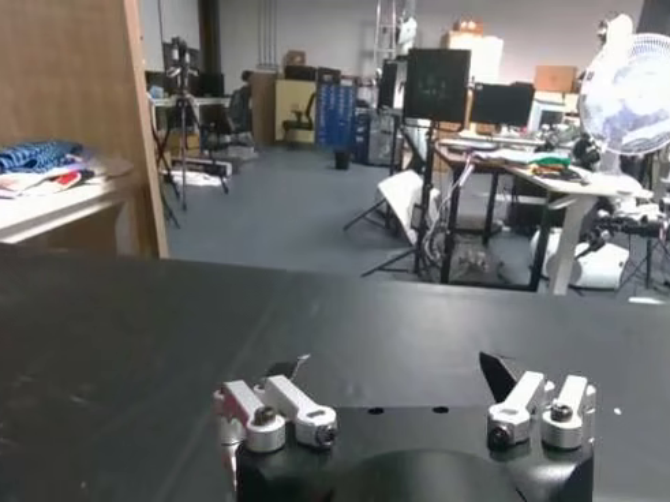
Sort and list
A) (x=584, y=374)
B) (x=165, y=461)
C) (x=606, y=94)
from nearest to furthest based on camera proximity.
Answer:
(x=165, y=461) → (x=584, y=374) → (x=606, y=94)

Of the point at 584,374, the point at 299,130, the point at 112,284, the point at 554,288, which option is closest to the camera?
the point at 584,374

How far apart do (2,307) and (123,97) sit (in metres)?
1.090

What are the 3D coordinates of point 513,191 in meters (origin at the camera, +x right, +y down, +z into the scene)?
(1.548, -0.514, 3.768)

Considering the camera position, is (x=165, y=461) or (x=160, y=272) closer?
(x=165, y=461)

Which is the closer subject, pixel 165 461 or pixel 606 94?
pixel 165 461

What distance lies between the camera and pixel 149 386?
40.2cm

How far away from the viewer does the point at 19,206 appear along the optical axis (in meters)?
0.918

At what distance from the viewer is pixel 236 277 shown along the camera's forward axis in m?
0.620

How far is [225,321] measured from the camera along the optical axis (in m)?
0.510

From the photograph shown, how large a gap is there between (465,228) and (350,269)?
3.880 ft

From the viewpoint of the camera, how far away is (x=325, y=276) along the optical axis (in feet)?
2.079

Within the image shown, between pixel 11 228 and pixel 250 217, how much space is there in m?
2.833

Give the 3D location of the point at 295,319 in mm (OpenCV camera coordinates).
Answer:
(-44, 78, 517)

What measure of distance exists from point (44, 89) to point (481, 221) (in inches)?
117.70

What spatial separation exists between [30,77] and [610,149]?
176.9cm

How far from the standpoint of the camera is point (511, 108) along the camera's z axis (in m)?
3.664

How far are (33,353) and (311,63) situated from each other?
6.932m

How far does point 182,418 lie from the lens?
36.8cm

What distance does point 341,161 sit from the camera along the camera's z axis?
5957 mm

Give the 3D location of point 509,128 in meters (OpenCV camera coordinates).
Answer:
(1.491, -1.042, 3.723)

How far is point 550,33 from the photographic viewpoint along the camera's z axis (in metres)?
5.940
